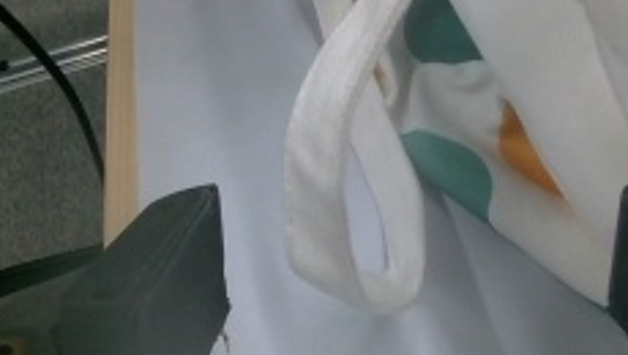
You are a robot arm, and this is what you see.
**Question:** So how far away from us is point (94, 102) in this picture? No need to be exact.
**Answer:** 127 cm

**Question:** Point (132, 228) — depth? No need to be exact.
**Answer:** 9 cm

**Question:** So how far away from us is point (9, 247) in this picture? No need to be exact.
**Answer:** 112 cm

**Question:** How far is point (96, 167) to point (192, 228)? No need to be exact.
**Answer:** 116 cm

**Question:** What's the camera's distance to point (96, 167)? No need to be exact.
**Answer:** 118 cm

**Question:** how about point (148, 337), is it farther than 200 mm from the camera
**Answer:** No

